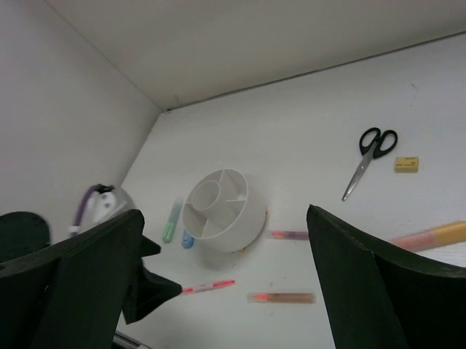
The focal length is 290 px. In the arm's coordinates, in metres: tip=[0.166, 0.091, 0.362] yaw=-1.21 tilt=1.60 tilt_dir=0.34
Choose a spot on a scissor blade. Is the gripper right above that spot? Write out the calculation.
Scissor blade: pixel (362, 165)
Going straight down, the gripper lands at: (371, 343)
Error right in the picture ≈ 0.071 m, ignoring height (the point only appears left of the landing spot because of the viewpoint)
Error up in the picture ≈ 0.271 m
Picture right, in the arm's axes = (cos(yaw), sin(yaw)) = (cos(-1.21), sin(-1.21)) = (0.353, -0.936)
Picture up, in the arm's axes = (-sin(yaw), cos(yaw)) = (0.936, 0.353)
Move = error right · picture right + error up · picture up = 0.071 · (0.353, -0.936) + 0.271 · (0.936, 0.353) = (0.279, 0.029) m
Goal = tip + move = (0.166, 0.091) + (0.279, 0.029) = (0.445, 0.120) m
Distance to move = √(0.279² + 0.029²) = 0.281 m
Lined up (within 0.02 m)? 0.281 ≥ 0.02, so no
